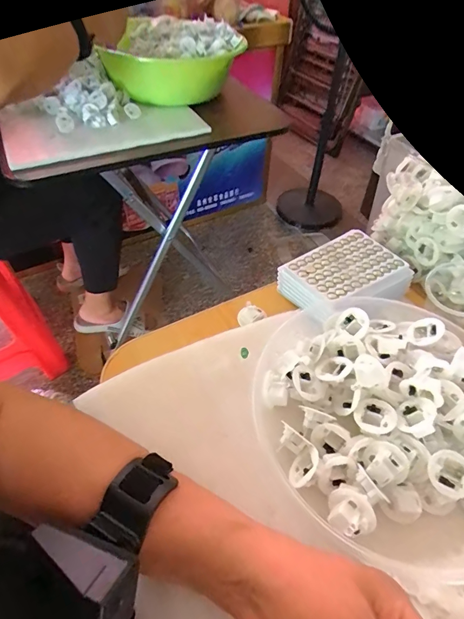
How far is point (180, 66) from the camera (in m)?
0.75
